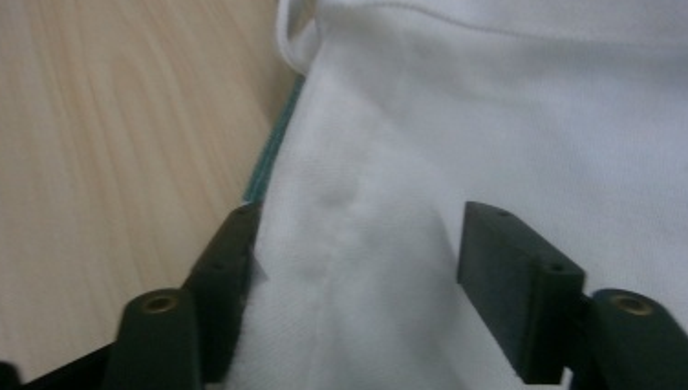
The distance from the camera to pixel column 350, row 187 is 12.3 cm.
The camera sees pixel column 538, row 315 at a depth of 7.2 cm.
Relative to the camera, pixel column 35, row 52 sits at a depth of 12.9 cm.
